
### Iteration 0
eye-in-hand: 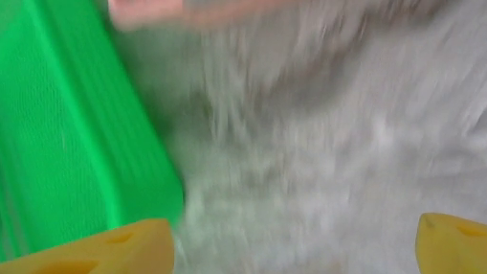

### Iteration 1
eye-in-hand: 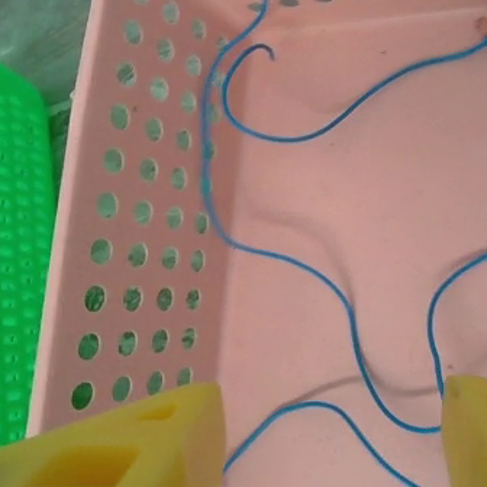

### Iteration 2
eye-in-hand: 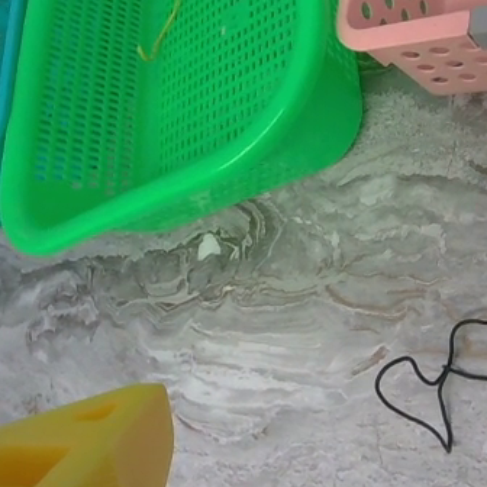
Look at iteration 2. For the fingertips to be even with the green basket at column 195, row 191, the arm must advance 172 mm.
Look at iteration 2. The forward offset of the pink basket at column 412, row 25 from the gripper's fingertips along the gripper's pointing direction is 165 mm.
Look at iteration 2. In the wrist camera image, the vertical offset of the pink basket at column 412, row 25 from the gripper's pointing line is 36 mm up.
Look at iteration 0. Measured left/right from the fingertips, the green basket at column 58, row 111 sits 244 mm to the left.
